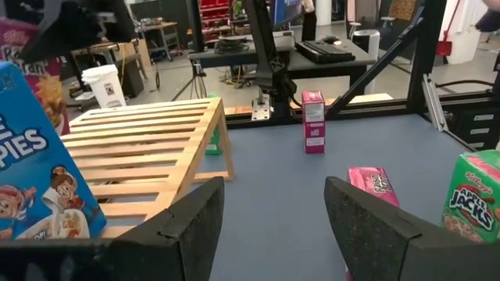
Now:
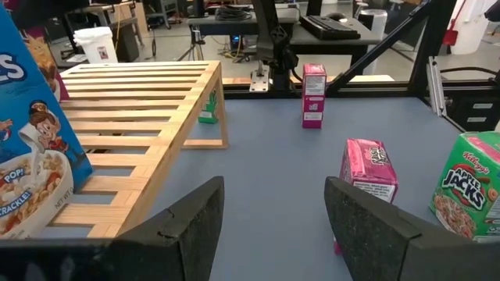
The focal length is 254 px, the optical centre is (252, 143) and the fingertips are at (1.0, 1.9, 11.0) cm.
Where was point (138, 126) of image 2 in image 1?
[147, 171]
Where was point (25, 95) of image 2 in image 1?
[47, 162]
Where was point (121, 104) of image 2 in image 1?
[129, 149]
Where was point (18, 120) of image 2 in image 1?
[41, 186]
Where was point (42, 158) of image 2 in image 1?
[62, 217]
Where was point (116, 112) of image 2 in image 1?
[125, 158]
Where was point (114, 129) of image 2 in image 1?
[124, 176]
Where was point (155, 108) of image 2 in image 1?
[162, 152]
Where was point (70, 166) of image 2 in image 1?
[87, 221]
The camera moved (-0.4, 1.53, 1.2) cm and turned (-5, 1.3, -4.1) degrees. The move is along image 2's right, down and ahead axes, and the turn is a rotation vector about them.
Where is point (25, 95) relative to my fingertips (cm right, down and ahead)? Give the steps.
Match in image 1: (47, 162)
Lens distortion: small
Without the rotation = (47, 162) rotated by (5, -1.3, 4.1) degrees = (37, 125)
Shift in y = 125 - 95 = 30 px
Pixels from centre = 125 - 143 = -18 px
Depth = (focal length * move down - pixels from centre * move ahead) / shift = (254 * 1.53 - (-18) * 1.2) / 30 = (388.62 - (-21.6)) / 30 = 410.22 / 30 = 13.7 cm
Right of the camera: about -12.4 cm
Down from the camera: about -2.6 cm
From the fingertips = (right, down, depth) - fingertips = (-12.4, -2.6, 13.7) - (1.0, 1.9, 11.0) = (-13.4, -4.5, 2.7) cm
Would closing now pinch that exact spot? no
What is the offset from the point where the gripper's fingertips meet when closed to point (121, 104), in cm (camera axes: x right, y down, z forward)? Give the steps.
Match in image 1: (129, 149)
Lens distortion: small
Without the rotation = (129, 149) rotated by (5, -1.3, 4.1) degrees = (122, 118)
Shift in y = 118 - 104 = 14 px
Pixels from centre = 118 - 143 = -25 px
Depth = (focal length * move down - pixels from centre * move ahead) / shift = (254 * 1.53 - (-25) * 1.2) / 14 = (388.62 - (-30)) / 14 = 418.62 / 14 = 29.9 cm
Right of the camera = (x - centre x) * depth / focal length = (121 - 252) * 29.9 / 254 = -15.4 cm
Down from the camera = (y - centre y) * depth / focal length = (104 - 143) * 29.9 / 254 = -4.6 cm
From the fingertips = (right, down, depth) - fingertips = (-15.4, -4.6, 29.9) - (1.0, 1.9, 11.0) = (-16.4, -6.5, 18.9) cm
Would closing now pinch that exact spot? no
